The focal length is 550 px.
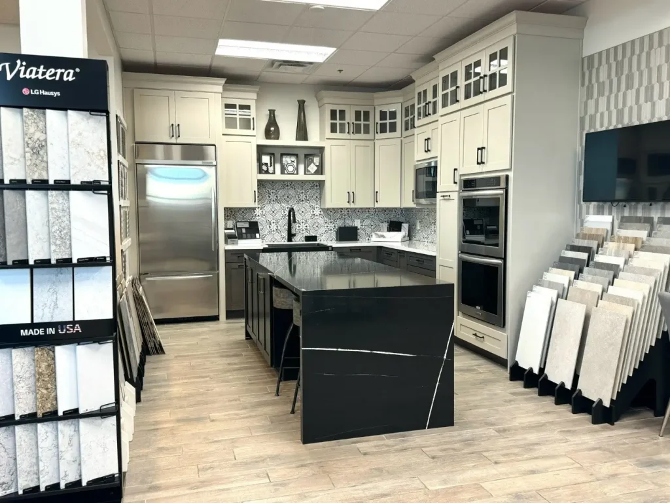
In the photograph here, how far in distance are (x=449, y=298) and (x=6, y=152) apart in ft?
7.95

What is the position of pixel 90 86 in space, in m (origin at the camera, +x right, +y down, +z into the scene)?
(-1.04, -0.70, 2.31)

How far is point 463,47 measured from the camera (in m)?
4.86

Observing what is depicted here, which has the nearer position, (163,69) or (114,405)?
(114,405)

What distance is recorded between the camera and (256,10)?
438 cm

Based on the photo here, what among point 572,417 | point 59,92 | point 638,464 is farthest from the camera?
point 572,417

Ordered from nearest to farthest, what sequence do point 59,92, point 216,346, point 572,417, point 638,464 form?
point 59,92 < point 638,464 < point 572,417 < point 216,346

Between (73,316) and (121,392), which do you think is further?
(121,392)

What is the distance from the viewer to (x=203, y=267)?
6324 millimetres

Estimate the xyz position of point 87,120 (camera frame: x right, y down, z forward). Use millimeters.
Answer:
(-1052, -557, 2318)

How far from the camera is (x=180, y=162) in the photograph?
617cm

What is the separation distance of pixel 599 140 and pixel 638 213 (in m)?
0.61

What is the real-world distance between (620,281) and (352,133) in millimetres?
4211

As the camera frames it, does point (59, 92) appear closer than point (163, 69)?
Yes

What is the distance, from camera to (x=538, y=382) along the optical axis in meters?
3.92

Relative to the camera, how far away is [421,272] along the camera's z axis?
598 cm

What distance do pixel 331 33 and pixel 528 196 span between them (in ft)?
7.50

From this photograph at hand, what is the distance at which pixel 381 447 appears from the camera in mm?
3068

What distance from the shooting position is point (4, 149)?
87.7 inches

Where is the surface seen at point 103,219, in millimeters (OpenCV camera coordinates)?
(-1006, -138, 2367)

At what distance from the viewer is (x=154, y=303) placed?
618 centimetres

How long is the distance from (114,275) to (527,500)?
2140 millimetres

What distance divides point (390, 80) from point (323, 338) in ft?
15.5
